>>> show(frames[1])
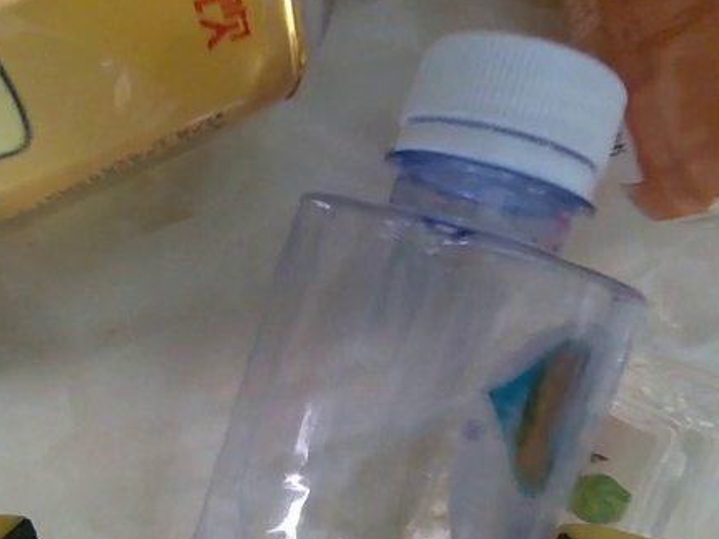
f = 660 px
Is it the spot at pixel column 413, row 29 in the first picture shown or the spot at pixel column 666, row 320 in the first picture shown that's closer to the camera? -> The spot at pixel column 413, row 29 in the first picture shown
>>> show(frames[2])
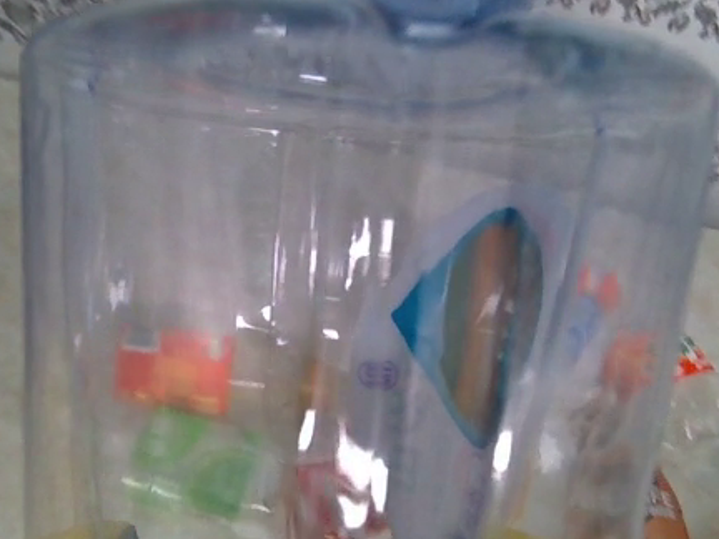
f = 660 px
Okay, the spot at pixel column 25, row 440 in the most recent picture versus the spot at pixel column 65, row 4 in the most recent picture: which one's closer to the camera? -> The spot at pixel column 25, row 440 in the most recent picture
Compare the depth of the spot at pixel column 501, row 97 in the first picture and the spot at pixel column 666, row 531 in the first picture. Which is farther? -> The spot at pixel column 666, row 531 in the first picture
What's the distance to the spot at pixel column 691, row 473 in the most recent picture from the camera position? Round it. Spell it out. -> Fifty-one centimetres
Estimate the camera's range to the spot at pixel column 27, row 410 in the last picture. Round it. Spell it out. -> Forty-two centimetres
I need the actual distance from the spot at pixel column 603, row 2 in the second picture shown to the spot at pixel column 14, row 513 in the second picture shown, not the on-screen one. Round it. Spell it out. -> Fifty-four centimetres
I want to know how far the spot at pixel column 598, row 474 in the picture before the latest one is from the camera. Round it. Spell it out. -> Fifteen centimetres
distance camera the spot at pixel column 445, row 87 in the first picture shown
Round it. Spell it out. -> Nine centimetres
